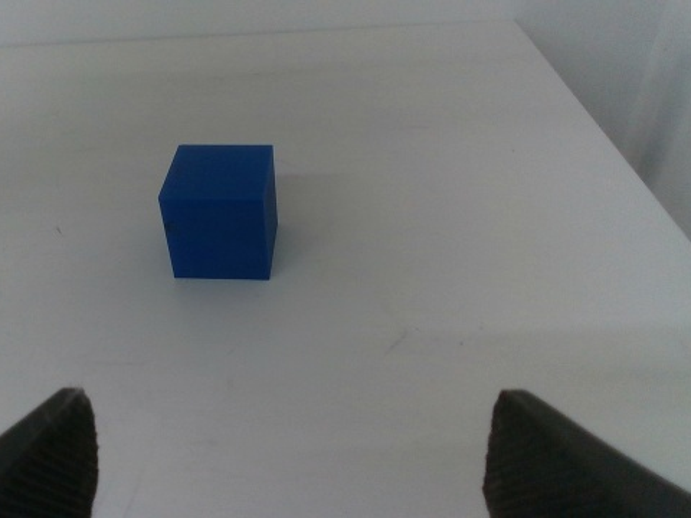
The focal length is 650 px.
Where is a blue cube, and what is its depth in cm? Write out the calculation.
Position in the image: (219, 213)
Edges: (218, 146), (218, 278)
Apparent size = 278 - 146 = 132 px
Physical size ≈ 6.9 cm
Distance from the camera = focal length × physical size / apparent size = 650 × 6.9 / 132 = 34.0 cm
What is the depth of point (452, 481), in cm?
23.8
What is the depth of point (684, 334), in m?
0.284
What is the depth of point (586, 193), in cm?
37.3
